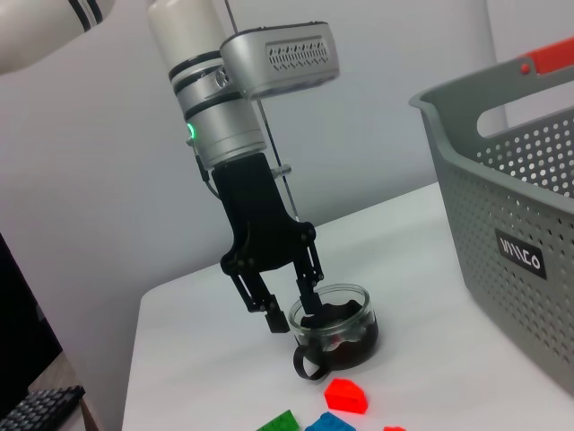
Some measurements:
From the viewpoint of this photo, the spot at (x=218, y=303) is 68.6 cm away.
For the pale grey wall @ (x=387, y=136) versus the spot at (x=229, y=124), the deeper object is the pale grey wall @ (x=387, y=136).
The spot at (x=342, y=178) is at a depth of 85.9 cm.
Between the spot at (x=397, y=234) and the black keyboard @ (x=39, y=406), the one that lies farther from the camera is the black keyboard @ (x=39, y=406).
